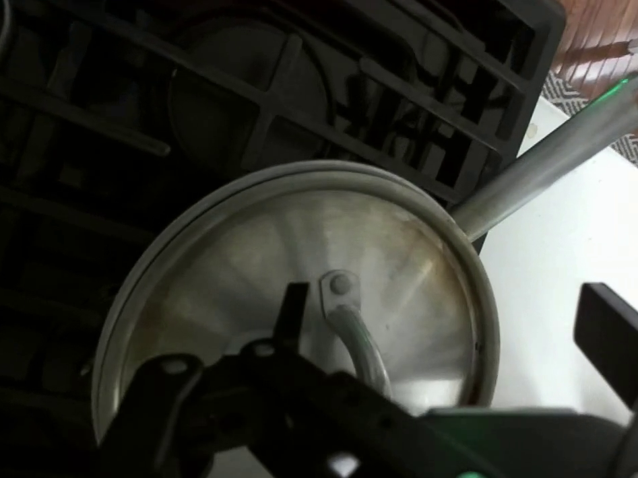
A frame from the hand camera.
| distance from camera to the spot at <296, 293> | 0.147 metres. |
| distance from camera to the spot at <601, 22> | 1.735 metres. |
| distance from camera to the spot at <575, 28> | 1.697 metres. |
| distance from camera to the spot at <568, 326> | 0.487 metres. |
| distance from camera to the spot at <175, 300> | 0.209 metres. |
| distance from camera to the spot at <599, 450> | 0.083 metres. |
